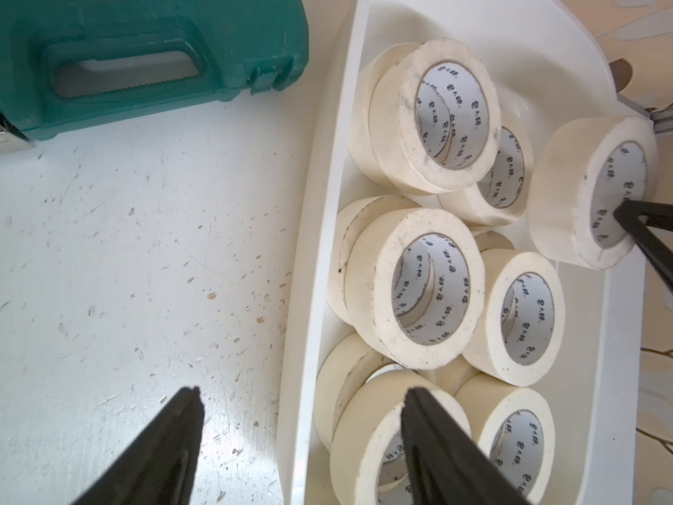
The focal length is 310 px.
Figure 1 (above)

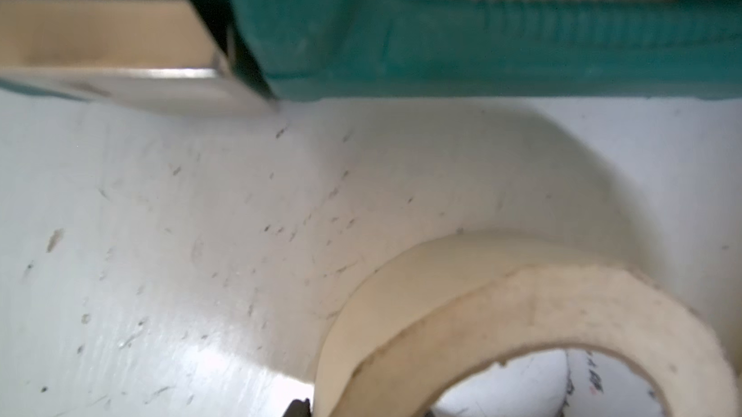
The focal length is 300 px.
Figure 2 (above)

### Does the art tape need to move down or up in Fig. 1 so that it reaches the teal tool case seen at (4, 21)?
up

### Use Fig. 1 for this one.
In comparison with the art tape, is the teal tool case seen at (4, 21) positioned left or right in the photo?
left

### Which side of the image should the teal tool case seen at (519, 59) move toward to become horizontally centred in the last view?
left

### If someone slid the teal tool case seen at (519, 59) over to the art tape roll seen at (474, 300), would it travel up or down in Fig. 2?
down

